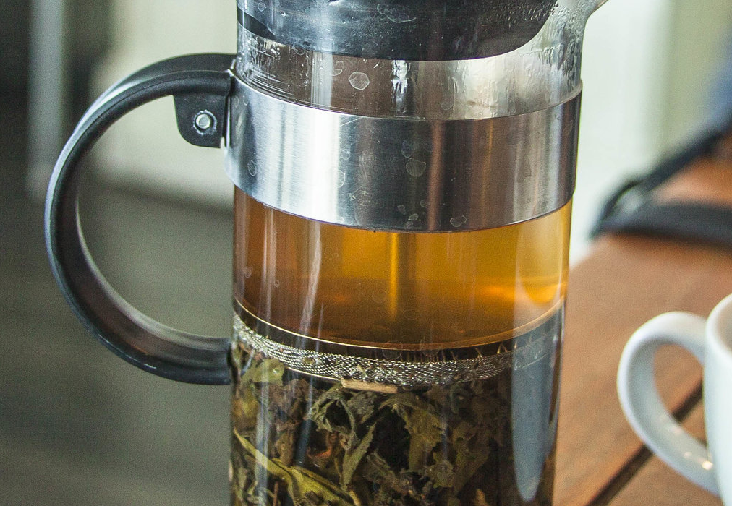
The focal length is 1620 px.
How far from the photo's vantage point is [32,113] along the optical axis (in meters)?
2.73

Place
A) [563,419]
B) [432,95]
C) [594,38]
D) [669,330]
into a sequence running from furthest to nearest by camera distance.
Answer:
[594,38], [563,419], [669,330], [432,95]

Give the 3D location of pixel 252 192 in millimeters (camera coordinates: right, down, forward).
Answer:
(-29, -15, 410)

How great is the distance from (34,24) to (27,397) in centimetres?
118

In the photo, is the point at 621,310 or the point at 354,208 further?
the point at 621,310

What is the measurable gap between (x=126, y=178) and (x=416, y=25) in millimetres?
2125

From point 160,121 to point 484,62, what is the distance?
2049 millimetres

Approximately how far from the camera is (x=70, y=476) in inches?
63.0

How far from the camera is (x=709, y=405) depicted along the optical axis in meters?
0.46

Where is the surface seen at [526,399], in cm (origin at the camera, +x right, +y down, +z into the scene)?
(4, 4, 43)

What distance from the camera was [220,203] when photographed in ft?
7.78

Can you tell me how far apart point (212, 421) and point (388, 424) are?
134cm

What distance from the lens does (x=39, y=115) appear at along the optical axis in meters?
2.49

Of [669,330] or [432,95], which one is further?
[669,330]

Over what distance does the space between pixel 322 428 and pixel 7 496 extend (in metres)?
1.21

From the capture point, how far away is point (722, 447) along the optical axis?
0.45m

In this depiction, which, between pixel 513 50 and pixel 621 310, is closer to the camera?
pixel 513 50

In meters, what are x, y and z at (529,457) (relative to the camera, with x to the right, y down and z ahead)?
(0.04, 0.05, 0.43)

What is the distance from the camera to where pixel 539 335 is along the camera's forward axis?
0.43 meters

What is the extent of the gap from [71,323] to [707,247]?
1316 mm

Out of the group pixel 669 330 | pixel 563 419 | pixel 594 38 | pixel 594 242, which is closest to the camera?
pixel 669 330

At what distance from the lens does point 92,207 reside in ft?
7.72

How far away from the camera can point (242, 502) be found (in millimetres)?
433
